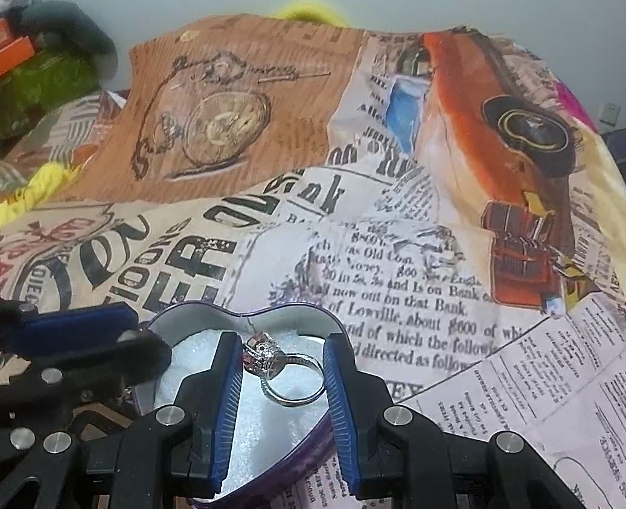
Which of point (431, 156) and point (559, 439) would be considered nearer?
point (559, 439)

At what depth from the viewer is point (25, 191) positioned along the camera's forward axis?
0.47m

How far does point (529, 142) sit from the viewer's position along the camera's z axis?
0.43 meters

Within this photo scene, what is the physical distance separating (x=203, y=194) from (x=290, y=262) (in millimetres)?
234

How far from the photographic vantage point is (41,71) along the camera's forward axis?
1078mm

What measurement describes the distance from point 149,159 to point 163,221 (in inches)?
8.54

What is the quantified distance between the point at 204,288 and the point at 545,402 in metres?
0.20

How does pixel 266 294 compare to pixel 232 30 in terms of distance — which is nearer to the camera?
pixel 266 294

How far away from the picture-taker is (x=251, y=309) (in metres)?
0.21

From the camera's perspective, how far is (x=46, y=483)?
0.157 ft

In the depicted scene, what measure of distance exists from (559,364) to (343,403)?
0.15 m

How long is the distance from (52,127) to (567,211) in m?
1.23

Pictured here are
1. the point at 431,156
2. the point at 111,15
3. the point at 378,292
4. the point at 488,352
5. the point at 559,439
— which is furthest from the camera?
the point at 111,15

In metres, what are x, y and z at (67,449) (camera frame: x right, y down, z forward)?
(-0.050, 0.041, 0.058)

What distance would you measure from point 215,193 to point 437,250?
0.27 meters

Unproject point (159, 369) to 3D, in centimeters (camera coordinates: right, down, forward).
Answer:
(-5.7, 4.4, 12.7)

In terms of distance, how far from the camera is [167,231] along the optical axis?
0.867ft

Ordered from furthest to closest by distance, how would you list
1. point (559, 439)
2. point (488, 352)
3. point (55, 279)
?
point (55, 279), point (488, 352), point (559, 439)

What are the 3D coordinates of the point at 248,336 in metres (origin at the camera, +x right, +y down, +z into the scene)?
(-0.031, 0.039, 0.175)

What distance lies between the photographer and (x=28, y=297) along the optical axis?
0.23 meters

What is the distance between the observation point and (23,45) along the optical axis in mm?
933

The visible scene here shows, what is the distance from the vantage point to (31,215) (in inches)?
15.31

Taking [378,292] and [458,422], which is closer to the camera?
[458,422]
